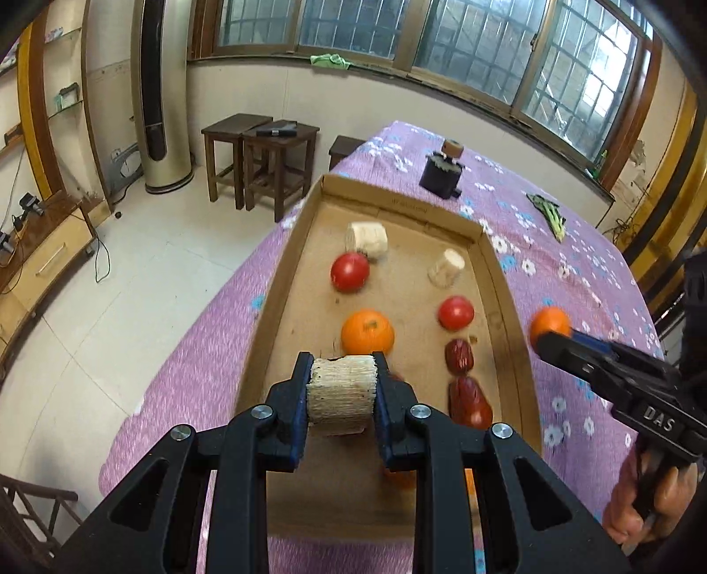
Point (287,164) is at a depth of 1490mm.
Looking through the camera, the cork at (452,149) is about 341mm away.
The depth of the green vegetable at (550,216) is 451mm.
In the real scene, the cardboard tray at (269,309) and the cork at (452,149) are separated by 353mm, point to point.
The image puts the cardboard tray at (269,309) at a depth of 164mm.
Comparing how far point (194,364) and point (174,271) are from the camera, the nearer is point (194,364).
